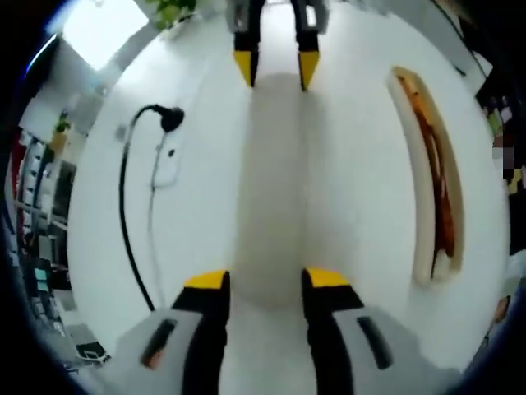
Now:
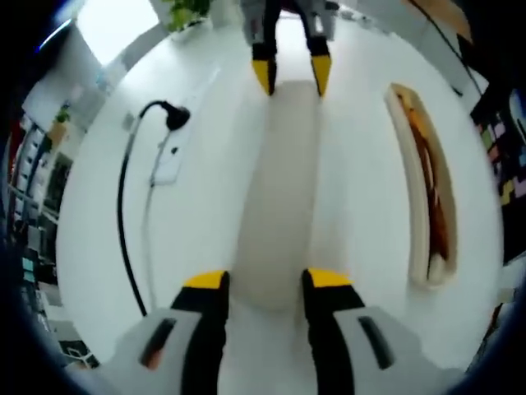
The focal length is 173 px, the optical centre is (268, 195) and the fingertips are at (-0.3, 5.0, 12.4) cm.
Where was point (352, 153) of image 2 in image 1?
[354, 144]
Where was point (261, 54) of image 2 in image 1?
[243, 44]
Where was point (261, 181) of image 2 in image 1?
[251, 180]
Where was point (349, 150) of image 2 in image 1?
[351, 140]
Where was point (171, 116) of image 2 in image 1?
[165, 118]
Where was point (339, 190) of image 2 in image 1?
[340, 184]
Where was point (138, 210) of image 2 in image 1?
[142, 214]
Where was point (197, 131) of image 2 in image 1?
[192, 131]
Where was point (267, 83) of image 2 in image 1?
[249, 75]
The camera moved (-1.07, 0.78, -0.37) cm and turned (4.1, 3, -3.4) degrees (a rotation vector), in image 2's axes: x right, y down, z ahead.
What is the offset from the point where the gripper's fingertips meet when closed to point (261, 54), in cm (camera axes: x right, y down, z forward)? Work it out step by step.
Match in image 1: (243, 44)
Lens distortion: too large to triangulate
Depth ≈ 14.3 cm
Right of the camera ≈ -0.7 cm
Down from the camera ≈ -15.4 cm
From the fingertips = (right, down, depth) − fingertips = (-0.7, -15.4, 14.3) − (-0.3, 5.0, 12.4) = (-0.4, -20.4, 1.9) cm
Between the fingers? no
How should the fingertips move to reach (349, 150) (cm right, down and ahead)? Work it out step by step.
Match in image 1: (351, 140)
Lens distortion: too large to triangulate
Depth ≈ 14.9 cm
Right of the camera ≈ 7.8 cm
Down from the camera ≈ -4.3 cm
From the fingertips = (right, down, depth) − fingertips = (7.8, -4.3, 14.9) − (-0.3, 5.0, 12.4) = (8.1, -9.3, 2.5) cm
Between the fingers? no
